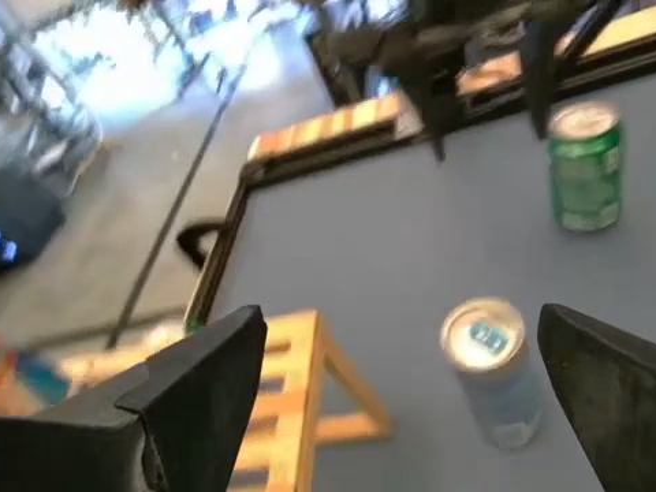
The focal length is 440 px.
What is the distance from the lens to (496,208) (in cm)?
54.0

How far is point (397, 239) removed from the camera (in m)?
0.579

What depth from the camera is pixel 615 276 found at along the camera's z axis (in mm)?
411

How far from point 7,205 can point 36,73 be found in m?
1.816

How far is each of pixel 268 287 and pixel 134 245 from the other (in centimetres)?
238.3

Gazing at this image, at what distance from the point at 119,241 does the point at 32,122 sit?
6.536ft

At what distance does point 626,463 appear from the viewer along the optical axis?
0.238 feet

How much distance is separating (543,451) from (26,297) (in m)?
3.188

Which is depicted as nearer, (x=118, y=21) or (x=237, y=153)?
(x=237, y=153)

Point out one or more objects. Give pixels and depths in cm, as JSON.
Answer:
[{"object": "slim blue-and-silver can", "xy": [489, 366], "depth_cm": 26.4}]

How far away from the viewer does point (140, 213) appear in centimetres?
305.2

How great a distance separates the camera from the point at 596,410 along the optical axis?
0.264 feet

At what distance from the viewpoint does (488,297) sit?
1.506 feet

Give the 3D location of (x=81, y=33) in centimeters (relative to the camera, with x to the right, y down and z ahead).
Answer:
(-242.9, -210.2, 453.9)

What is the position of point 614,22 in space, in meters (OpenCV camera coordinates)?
(0.457, -0.357, 0.668)

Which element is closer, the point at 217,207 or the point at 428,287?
the point at 428,287

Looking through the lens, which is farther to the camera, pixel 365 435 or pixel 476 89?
pixel 476 89

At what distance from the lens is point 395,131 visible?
2.395ft
